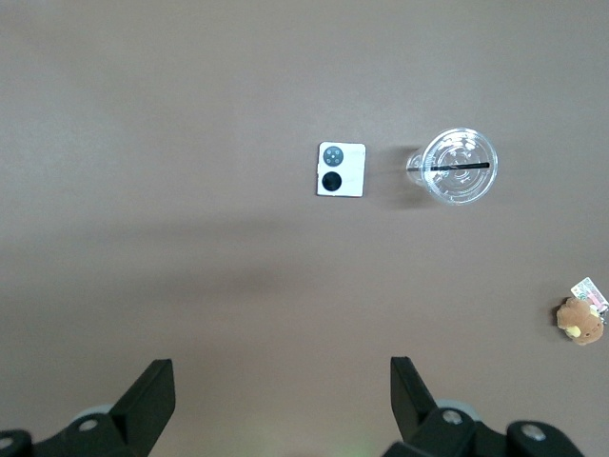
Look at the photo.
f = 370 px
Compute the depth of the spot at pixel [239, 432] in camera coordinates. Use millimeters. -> 681 mm.
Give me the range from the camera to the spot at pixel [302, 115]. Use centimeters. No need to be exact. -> That's 59 cm.
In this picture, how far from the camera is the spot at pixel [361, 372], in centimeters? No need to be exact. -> Around 66 cm.
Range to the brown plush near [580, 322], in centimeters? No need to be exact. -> It's 61 cm away.
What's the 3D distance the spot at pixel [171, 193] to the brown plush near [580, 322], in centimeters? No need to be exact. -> 72 cm
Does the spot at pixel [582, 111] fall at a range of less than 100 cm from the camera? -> yes
